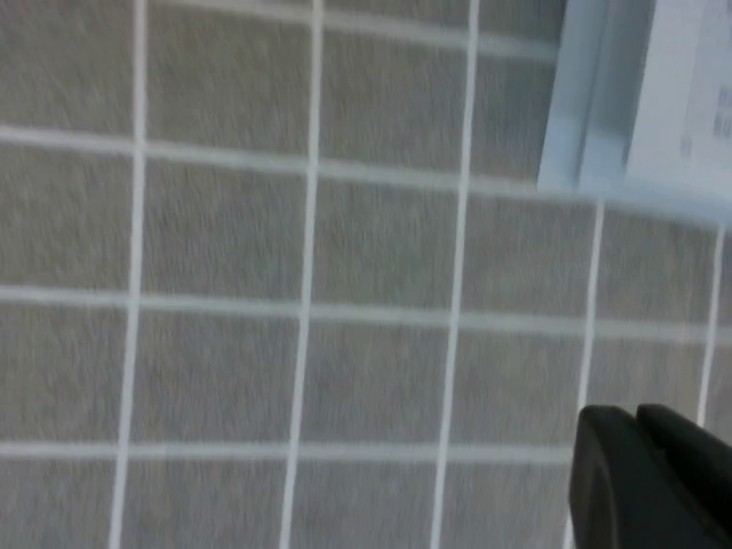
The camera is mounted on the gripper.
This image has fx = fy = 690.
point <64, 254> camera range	0.21 meters
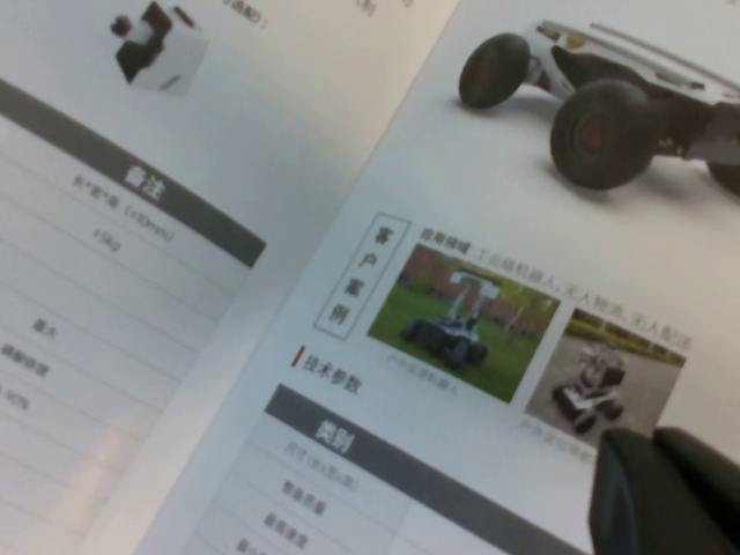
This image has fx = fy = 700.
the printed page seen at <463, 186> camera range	0.18 meters
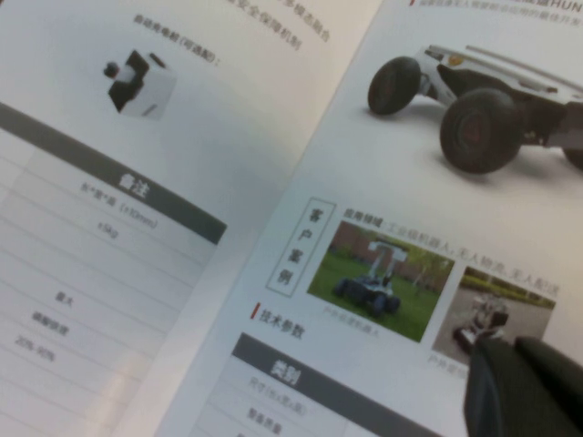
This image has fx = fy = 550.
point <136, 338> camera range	0.17 meters
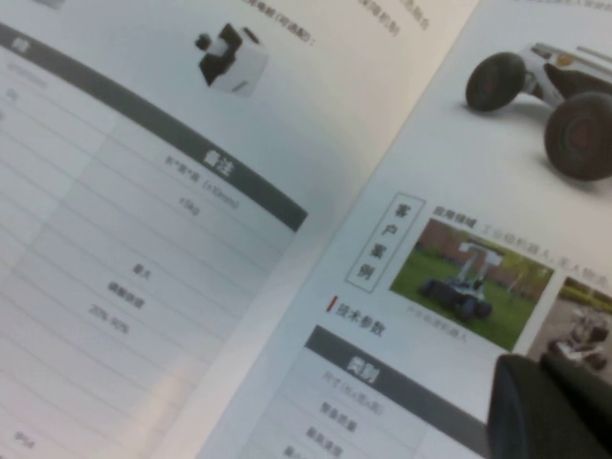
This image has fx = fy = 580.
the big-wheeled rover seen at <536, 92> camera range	0.18 meters
